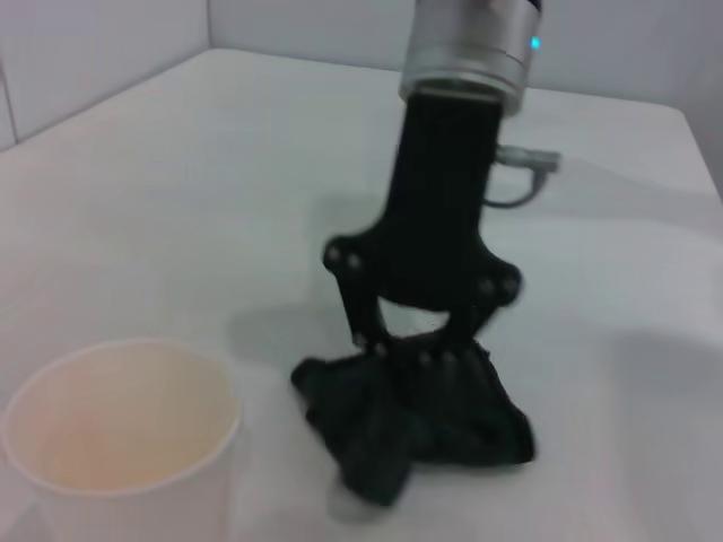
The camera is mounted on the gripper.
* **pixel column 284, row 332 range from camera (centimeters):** 39.5
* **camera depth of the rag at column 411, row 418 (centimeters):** 30.0
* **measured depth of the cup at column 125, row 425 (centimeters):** 25.4
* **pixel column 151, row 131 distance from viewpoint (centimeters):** 64.2
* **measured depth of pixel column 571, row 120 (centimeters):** 75.2
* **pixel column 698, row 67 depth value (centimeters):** 78.6
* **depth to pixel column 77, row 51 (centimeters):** 64.7
